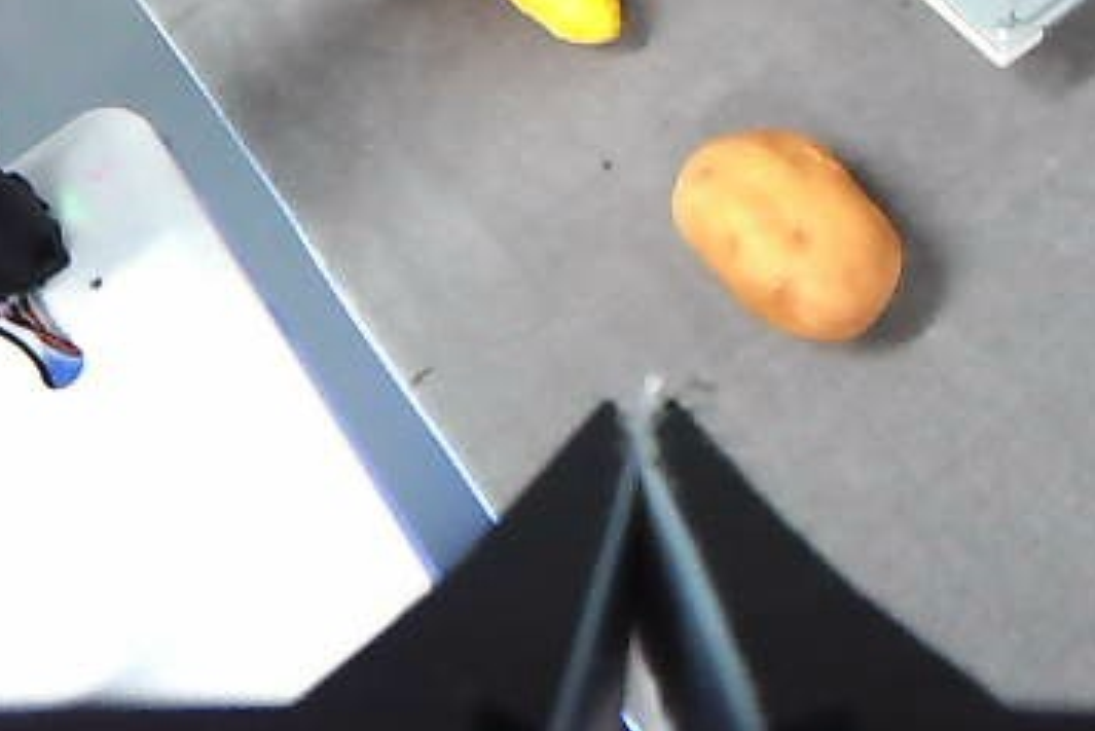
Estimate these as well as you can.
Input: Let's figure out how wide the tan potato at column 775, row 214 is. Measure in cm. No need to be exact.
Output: About 6 cm
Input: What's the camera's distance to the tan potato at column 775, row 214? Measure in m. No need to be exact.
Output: About 0.49 m
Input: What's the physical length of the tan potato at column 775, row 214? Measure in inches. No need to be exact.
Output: About 3 in
